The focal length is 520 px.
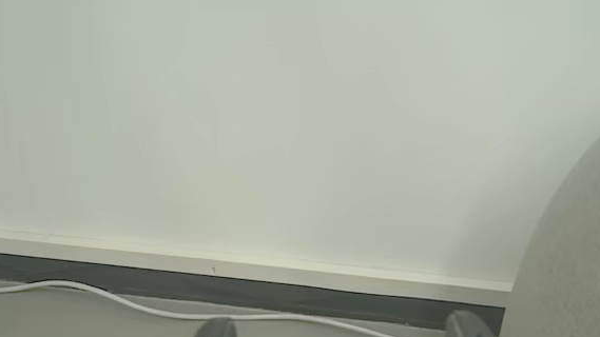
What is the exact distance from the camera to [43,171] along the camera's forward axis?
60.4 cm

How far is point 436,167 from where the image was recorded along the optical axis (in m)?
0.501

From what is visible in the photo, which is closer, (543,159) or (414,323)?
(543,159)

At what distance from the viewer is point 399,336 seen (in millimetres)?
572

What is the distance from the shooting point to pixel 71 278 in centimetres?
66.2

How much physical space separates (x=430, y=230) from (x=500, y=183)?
84mm

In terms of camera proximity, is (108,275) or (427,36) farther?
(108,275)

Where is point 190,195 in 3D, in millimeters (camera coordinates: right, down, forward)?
(-118, 30, 577)

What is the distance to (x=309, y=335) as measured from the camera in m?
0.580

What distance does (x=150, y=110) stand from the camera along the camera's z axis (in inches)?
21.22

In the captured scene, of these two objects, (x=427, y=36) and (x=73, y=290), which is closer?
(x=427, y=36)

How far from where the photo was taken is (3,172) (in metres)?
0.619

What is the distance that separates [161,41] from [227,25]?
64mm

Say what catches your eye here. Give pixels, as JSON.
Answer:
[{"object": "white cable", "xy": [79, 286]}]

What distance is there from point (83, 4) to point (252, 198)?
226 mm

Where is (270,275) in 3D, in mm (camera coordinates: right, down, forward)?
(-35, 122, 593)

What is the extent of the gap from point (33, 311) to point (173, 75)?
35.0 centimetres

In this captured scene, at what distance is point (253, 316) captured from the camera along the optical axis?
23.75 inches
